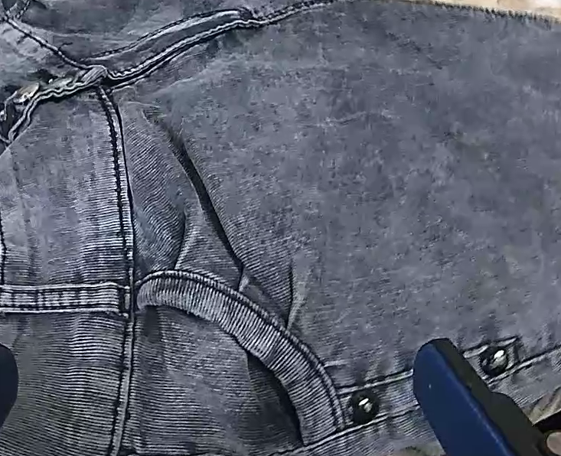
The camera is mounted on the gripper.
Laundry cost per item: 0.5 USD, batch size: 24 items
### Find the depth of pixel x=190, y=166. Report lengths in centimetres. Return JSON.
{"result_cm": 18.8}

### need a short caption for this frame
Faded denim garment seen up close

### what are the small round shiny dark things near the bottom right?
They look like metal rivets or studs on the denim.

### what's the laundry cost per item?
It's 0.5 USD per item.

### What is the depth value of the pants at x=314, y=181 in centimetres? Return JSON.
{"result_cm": 18.9}

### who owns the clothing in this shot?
Can't tell who owns it from the photo.

